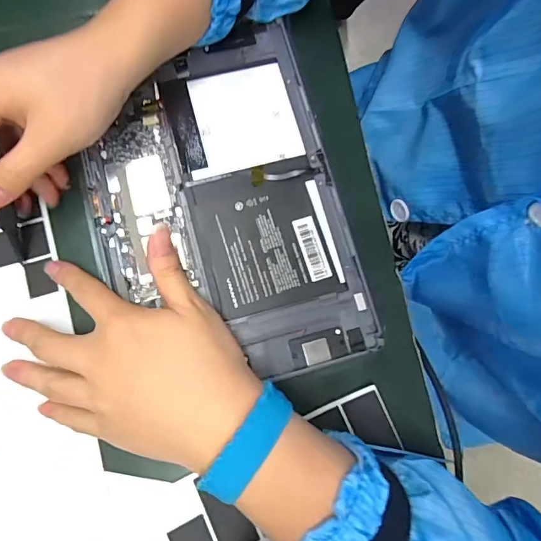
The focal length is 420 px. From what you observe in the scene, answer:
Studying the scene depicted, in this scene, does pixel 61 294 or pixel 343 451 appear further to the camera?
pixel 61 294

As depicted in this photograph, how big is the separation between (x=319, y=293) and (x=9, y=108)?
0.219 meters

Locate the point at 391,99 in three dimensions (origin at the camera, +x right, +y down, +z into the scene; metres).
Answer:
(0.103, -0.151, 0.356)

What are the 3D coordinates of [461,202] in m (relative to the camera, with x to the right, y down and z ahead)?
(0.134, -0.051, 0.310)

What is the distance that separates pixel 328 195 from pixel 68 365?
200mm

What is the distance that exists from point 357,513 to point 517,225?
181 mm

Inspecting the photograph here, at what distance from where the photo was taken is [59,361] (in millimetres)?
240

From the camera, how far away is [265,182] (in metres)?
0.287

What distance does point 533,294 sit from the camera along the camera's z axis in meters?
0.254

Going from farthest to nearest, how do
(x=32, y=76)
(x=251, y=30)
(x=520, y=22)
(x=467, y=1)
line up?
(x=251, y=30), (x=467, y=1), (x=520, y=22), (x=32, y=76)

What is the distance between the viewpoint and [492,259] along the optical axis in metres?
0.268

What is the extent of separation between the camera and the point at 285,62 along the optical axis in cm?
29.4

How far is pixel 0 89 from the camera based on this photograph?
0.195 meters

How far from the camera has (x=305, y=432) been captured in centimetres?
24.2

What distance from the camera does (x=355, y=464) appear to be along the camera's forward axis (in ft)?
0.776

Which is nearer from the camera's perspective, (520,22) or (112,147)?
(520,22)

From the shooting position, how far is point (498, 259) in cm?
26.6

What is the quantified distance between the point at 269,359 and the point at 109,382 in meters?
0.102

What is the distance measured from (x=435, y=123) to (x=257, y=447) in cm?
25.9

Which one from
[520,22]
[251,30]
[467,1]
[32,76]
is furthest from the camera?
[251,30]

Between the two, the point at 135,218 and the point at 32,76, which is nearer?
the point at 32,76

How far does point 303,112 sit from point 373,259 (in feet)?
0.399

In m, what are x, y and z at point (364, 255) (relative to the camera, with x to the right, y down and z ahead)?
(0.068, -0.014, 0.326)
